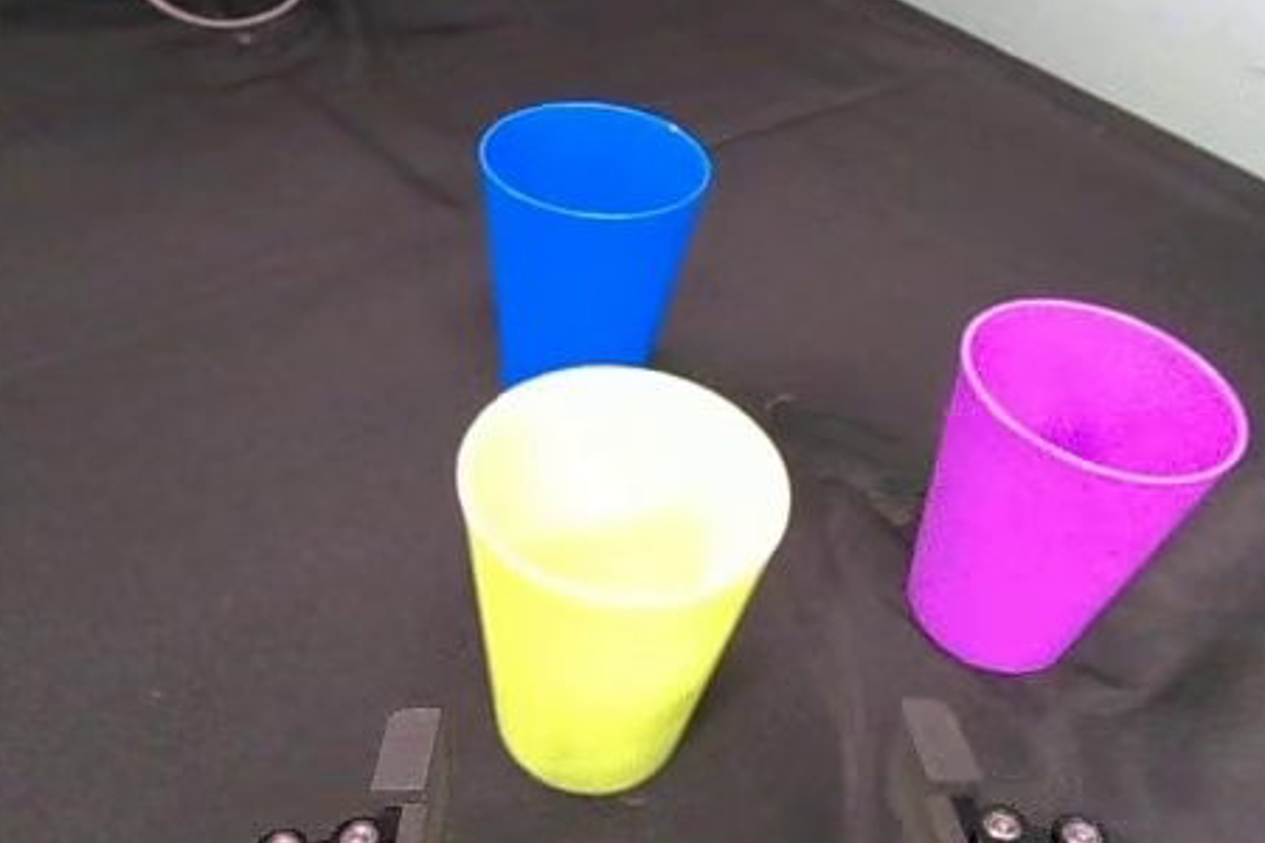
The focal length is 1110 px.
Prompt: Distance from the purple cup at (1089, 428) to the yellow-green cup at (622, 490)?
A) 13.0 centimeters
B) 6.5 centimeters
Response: A) 13.0 centimeters

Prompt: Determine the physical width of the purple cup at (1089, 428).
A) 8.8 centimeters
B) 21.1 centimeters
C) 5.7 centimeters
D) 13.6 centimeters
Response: C) 5.7 centimeters

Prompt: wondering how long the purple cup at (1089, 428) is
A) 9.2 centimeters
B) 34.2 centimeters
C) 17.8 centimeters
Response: A) 9.2 centimeters

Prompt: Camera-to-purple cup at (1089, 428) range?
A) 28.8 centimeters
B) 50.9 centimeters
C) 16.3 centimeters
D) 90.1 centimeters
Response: A) 28.8 centimeters

